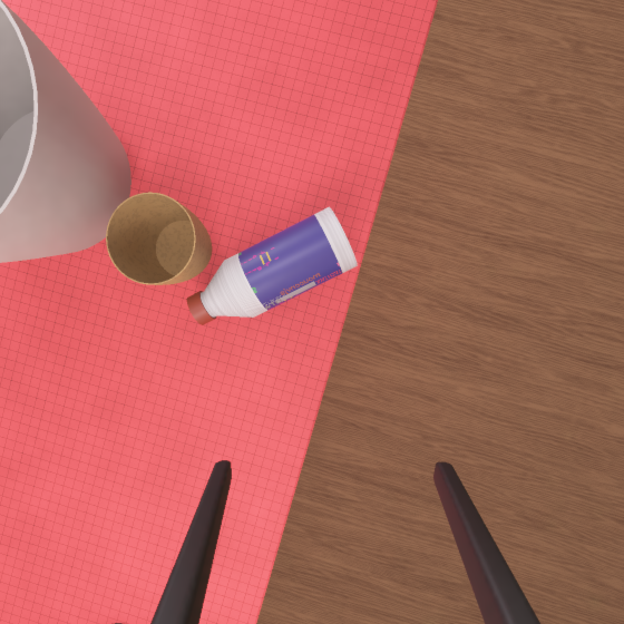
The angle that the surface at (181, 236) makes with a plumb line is 90°.
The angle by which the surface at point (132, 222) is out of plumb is 4°.
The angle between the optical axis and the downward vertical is 4°.
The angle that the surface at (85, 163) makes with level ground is 82°.
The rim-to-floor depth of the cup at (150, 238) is 0.071 meters.
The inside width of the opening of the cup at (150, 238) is 0.074 meters.
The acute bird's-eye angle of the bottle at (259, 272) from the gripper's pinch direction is 27°.
